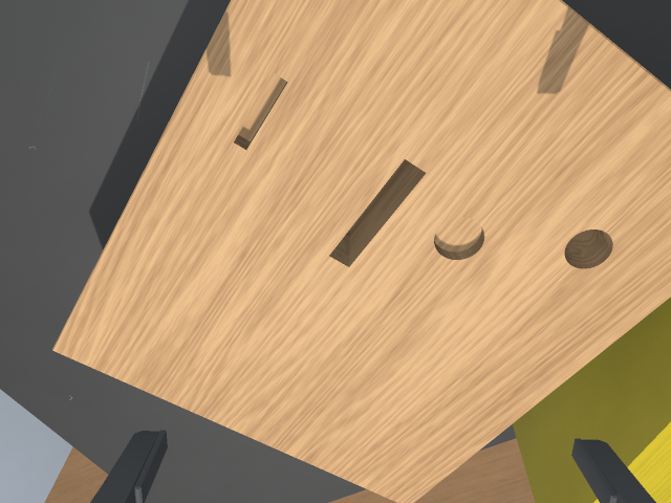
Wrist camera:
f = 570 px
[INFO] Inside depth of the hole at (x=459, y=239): 5 millimetres
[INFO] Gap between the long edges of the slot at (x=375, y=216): 9 millimetres
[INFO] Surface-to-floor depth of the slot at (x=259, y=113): 7 millimetres
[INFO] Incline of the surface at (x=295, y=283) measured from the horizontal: 0 deg
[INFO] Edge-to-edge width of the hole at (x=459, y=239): 17 millimetres
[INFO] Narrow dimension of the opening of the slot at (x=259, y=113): 5 millimetres
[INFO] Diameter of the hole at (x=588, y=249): 16 millimetres
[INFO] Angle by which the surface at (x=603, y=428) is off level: 90 deg
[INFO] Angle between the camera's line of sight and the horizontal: 57 deg
